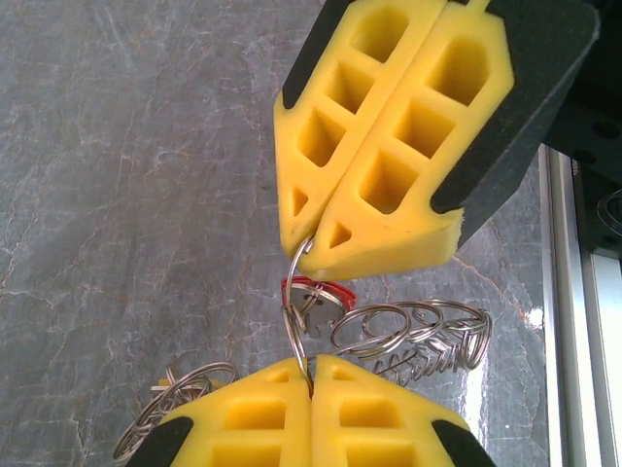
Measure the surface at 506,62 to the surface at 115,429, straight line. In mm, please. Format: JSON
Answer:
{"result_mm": 268}
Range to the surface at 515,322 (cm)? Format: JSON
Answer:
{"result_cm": 27.1}
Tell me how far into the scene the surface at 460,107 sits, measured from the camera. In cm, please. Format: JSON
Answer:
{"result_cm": 6.9}
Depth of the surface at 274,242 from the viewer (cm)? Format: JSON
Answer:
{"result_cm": 29.8}
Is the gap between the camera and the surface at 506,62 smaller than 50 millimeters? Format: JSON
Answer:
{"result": false}
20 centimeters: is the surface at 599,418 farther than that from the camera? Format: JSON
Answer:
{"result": true}
